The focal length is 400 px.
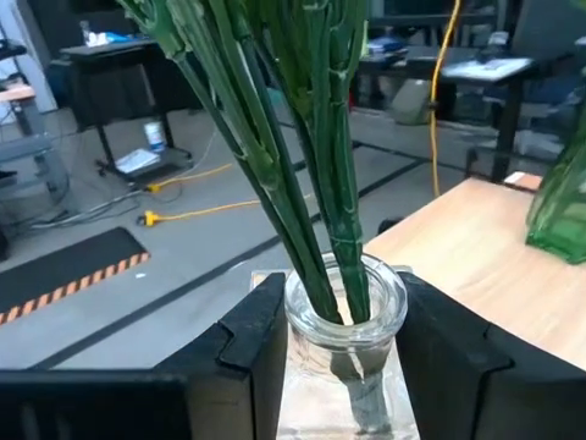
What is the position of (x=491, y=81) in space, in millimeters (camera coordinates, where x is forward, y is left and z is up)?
(1649, -832, 581)

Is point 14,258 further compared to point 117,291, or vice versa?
point 14,258

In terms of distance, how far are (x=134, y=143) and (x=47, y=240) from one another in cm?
130.5

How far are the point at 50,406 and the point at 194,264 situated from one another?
2.58 metres

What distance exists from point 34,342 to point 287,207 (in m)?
2.44

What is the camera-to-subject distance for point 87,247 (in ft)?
9.31

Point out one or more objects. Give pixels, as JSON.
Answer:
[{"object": "clear glass vase", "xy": [344, 320]}]

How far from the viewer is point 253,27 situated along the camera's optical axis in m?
0.07

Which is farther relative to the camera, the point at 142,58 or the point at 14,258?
the point at 142,58

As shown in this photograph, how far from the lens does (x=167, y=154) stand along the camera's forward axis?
11.754 feet

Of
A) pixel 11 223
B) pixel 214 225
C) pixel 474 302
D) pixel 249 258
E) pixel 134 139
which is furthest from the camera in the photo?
pixel 134 139

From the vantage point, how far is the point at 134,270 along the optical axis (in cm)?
252.1

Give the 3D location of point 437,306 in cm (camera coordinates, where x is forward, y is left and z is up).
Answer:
(8.2, -3.0, -1.8)

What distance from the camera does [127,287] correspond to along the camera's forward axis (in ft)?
7.78

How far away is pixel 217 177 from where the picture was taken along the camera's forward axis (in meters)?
3.52

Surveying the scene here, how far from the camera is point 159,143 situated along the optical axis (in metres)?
3.57

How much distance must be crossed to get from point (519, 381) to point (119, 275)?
271.1cm

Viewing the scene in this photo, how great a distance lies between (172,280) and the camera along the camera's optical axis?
2.40 metres
